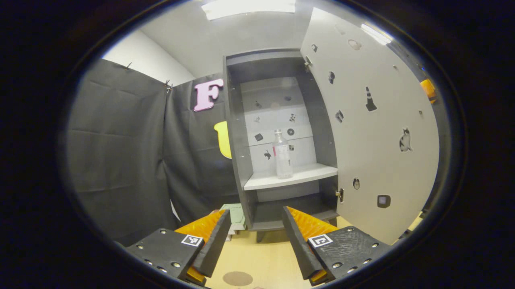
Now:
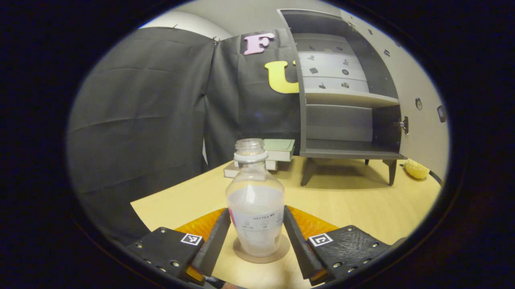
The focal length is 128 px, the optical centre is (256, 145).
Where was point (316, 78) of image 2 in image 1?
[261, 146]
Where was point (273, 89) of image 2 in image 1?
[224, 155]
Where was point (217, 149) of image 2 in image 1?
[187, 210]
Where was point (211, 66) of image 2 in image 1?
[163, 124]
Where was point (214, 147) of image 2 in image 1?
[184, 210]
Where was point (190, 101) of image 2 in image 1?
[151, 168]
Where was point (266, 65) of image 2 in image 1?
[215, 126]
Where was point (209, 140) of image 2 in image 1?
[177, 204]
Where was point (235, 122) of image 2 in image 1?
[195, 186]
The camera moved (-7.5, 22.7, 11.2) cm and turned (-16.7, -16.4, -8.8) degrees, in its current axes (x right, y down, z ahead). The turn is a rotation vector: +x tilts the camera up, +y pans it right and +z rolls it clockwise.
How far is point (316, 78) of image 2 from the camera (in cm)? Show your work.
In image 1: (261, 146)
Lens distortion: too large to triangulate
Depth by eye ~ 54.9 cm
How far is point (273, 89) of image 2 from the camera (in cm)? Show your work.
In image 1: (224, 155)
Lens distortion: too large to triangulate
Depth by eye ~ 78.9 cm
